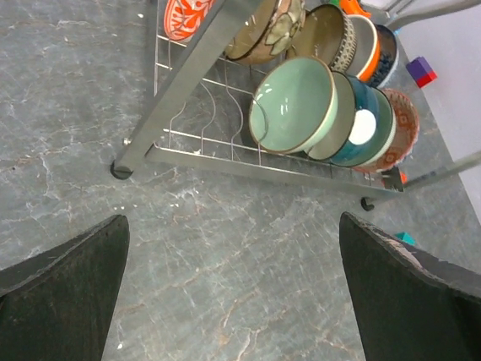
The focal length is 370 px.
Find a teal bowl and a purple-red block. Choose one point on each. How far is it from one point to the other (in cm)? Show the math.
Teal bowl: pixel (294, 104), depth: about 43.9 cm
Purple-red block: pixel (424, 74), depth: about 79.4 cm
Difference in the image plane: about 36.7 cm
Depth difference = 79.4 - 43.9 = 35.5 cm
Total distance = sqrt(difference in the image plane^2 + depth difference^2) = sqrt(36.7^2 + 35.5^2) = 51.1 cm
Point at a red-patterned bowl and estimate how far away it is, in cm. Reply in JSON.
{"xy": [403, 108], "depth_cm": 45.5}
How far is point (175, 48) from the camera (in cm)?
48.8
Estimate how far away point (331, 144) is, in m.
0.407
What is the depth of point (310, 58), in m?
0.423
